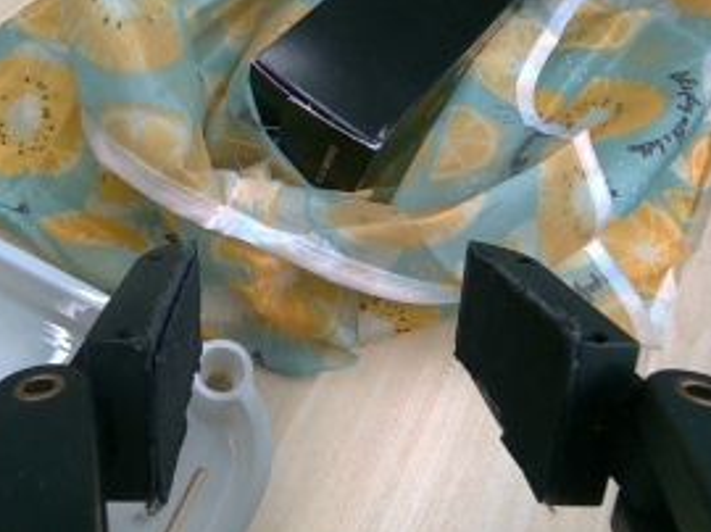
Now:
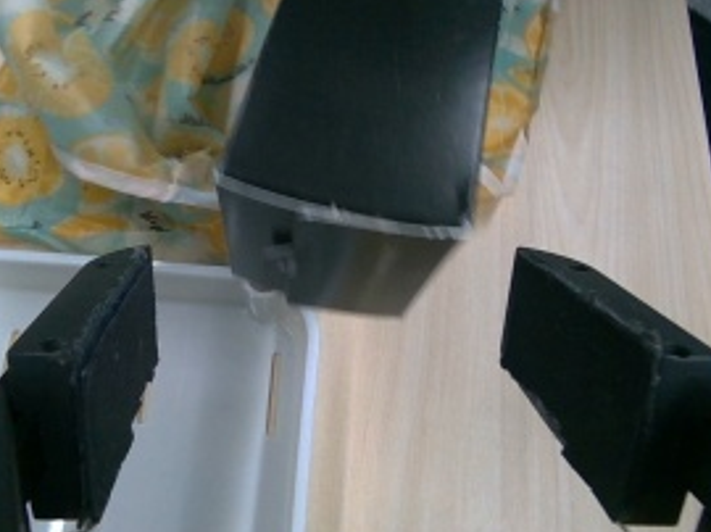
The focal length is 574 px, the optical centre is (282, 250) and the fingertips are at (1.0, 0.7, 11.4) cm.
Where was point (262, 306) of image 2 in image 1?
[212, 405]
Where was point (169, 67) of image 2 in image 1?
[251, 53]
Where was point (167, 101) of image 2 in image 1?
[232, 90]
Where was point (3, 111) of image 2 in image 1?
[28, 49]
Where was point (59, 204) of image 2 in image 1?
[62, 190]
